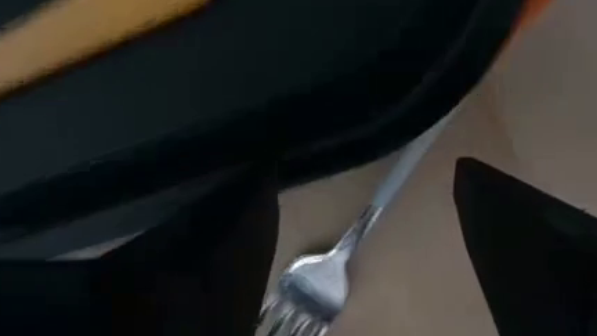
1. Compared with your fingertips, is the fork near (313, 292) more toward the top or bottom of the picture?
bottom
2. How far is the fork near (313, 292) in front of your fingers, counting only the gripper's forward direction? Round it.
2 centimetres
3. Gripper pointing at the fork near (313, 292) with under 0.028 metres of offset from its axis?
no
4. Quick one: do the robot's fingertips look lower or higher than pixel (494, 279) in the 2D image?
higher
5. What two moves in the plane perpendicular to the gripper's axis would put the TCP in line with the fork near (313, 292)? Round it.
left: 2 centimetres, down: 5 centimetres
